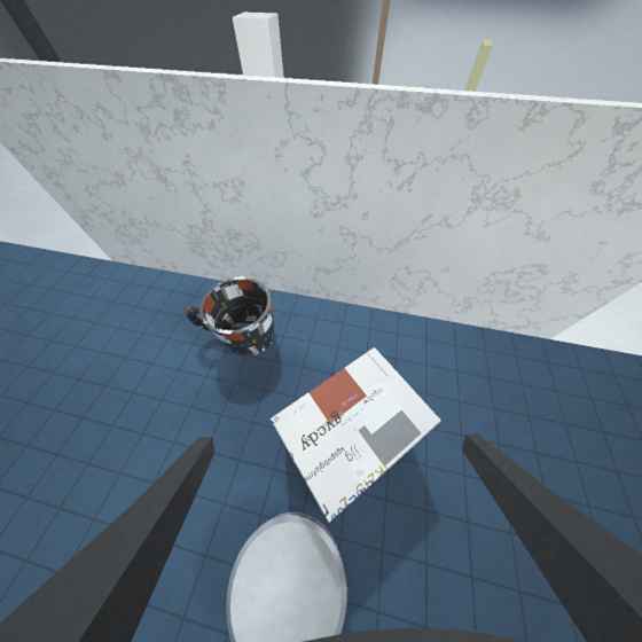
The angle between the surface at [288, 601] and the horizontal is 0°.
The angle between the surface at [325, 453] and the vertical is 90°.
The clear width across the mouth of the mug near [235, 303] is 0.07 m.
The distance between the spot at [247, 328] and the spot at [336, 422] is 0.13 m.
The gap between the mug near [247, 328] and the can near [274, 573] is 0.16 m.
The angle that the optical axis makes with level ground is 57°.
